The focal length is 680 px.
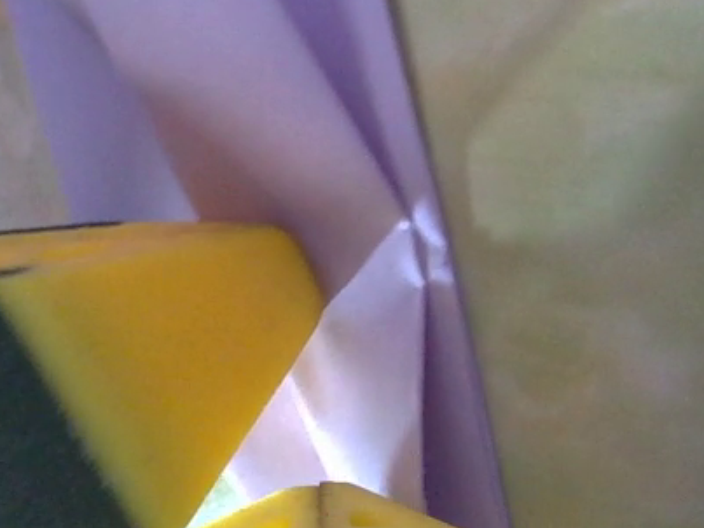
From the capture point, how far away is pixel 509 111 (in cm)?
7.2

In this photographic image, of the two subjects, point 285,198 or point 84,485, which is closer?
point 84,485

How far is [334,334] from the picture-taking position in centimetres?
10.1

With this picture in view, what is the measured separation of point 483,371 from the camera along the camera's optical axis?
85 millimetres

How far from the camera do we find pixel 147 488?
0.238 ft

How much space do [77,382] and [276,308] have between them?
0.03 metres

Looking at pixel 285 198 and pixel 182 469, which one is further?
pixel 285 198

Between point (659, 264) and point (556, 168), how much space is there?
0.044ft

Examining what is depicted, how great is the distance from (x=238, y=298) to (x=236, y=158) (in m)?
0.03

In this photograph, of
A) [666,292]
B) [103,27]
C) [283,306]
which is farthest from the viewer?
[103,27]

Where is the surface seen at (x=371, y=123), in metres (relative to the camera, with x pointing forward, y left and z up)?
(0.084, -0.002, 0.017)

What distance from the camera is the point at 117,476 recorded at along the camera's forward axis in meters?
0.07

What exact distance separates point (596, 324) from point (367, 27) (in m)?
0.04

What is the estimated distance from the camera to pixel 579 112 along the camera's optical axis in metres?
0.07

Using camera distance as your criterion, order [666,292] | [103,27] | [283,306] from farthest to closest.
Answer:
[103,27] → [283,306] → [666,292]

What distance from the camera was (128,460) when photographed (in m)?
0.07

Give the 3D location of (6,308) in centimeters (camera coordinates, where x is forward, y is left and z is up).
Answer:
(6.7, 3.5, -0.5)

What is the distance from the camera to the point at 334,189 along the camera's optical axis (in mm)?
90

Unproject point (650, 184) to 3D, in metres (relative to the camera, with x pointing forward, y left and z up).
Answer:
(0.065, -0.028, 0.007)

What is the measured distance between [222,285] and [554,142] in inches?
1.64

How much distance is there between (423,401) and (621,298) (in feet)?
0.11

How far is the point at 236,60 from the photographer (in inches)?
3.70

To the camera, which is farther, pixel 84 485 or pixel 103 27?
pixel 103 27
